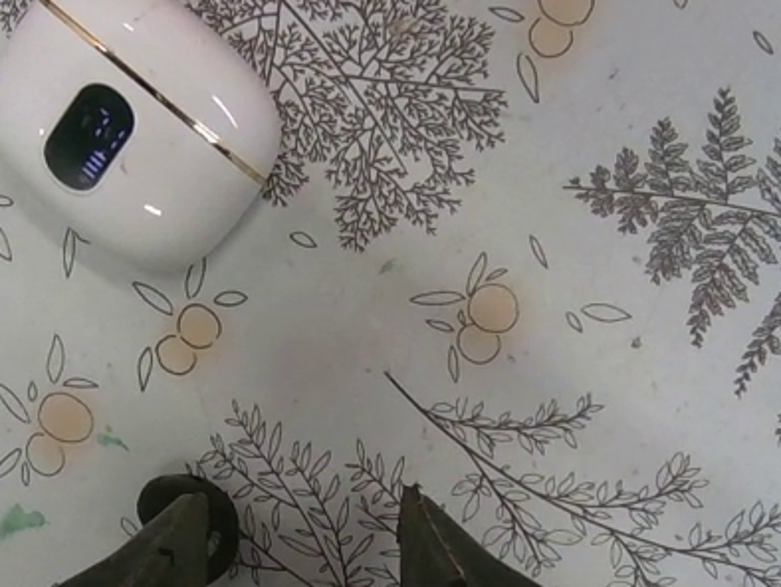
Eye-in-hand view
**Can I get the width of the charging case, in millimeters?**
52 millimeters

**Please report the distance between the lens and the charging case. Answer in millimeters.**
137 millimeters

